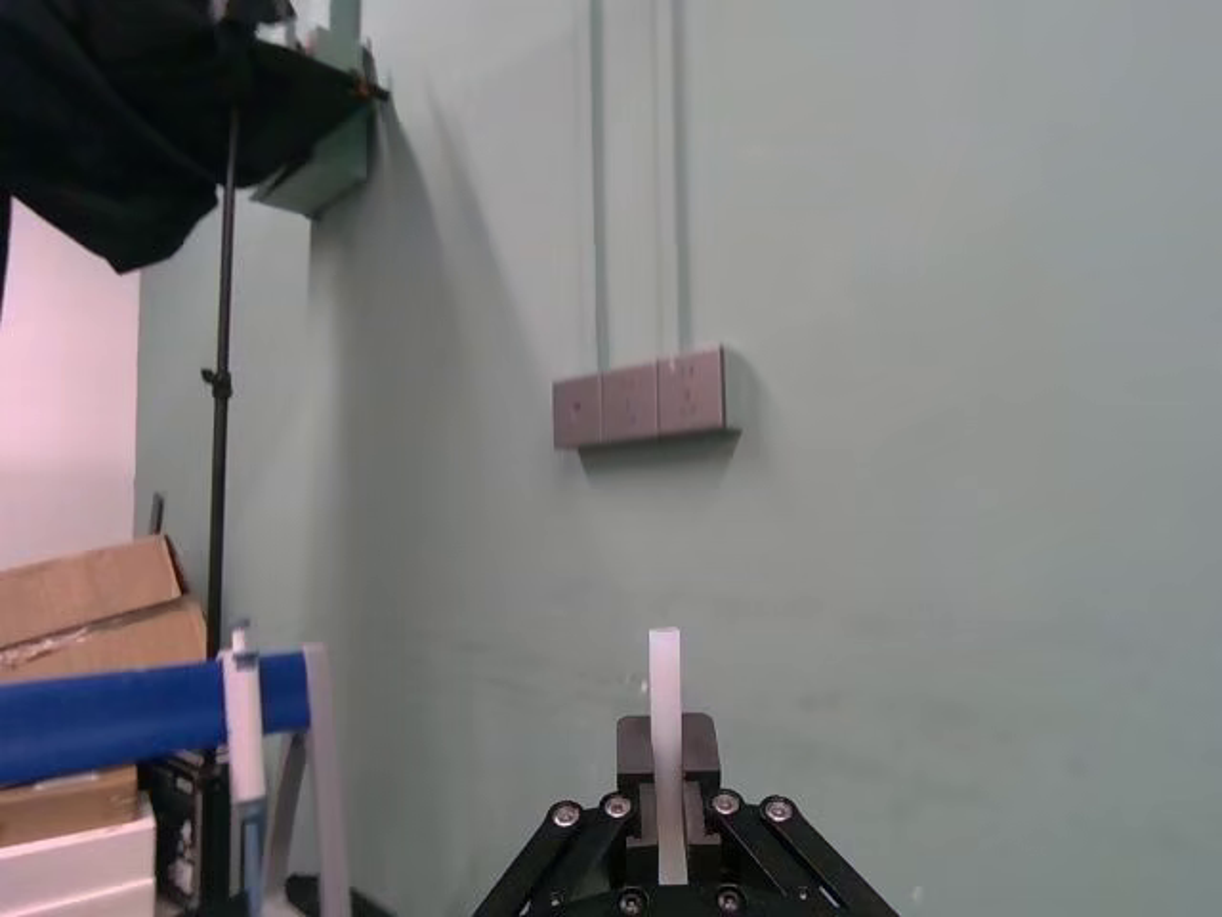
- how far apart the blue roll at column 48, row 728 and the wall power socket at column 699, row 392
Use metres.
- The blue roll at column 48, row 728 and the wall power socket at column 699, row 392 are 0.624 m apart.
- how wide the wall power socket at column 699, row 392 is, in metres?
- The real width of the wall power socket at column 699, row 392 is roughly 0.085 m.
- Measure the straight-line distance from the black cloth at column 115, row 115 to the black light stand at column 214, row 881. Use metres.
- The distance separating the black cloth at column 115, row 115 and the black light stand at column 214, row 881 is roughly 1.285 m.
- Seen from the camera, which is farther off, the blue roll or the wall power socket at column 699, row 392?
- Comparing the blue roll with the wall power socket at column 699, row 392, the object at greater depth is the wall power socket.
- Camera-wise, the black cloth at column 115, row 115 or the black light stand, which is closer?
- Checking the black cloth at column 115, row 115 against the black light stand, the one with less depth is the black cloth.
